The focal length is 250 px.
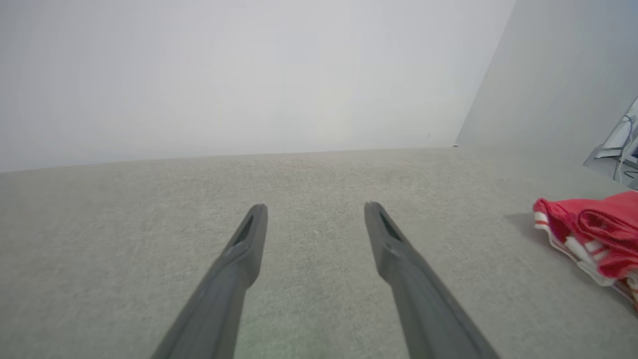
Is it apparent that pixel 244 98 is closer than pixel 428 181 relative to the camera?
No

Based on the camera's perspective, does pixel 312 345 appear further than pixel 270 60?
No

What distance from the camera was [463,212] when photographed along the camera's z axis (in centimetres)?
25.7

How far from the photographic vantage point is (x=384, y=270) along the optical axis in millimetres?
80

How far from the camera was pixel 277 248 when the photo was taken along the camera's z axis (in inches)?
7.65

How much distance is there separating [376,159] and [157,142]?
396 mm

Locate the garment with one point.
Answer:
[593,234]

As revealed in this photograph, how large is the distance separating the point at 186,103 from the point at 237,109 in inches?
3.45

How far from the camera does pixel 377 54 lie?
1.675 ft

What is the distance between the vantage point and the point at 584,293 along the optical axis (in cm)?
18.6

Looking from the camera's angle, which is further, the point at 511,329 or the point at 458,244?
the point at 458,244

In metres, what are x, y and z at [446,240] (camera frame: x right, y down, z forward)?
(0.116, 0.063, 0.220)

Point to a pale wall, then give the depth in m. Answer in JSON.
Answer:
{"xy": [249, 75], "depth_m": 0.446}

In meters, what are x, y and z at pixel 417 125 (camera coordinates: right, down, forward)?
(0.263, -0.121, 0.649)

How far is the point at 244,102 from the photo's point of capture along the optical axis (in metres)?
0.467

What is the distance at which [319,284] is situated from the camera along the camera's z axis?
17.0 centimetres

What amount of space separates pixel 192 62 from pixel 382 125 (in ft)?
1.403

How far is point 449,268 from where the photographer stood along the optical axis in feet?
0.634

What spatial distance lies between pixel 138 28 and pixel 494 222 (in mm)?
540
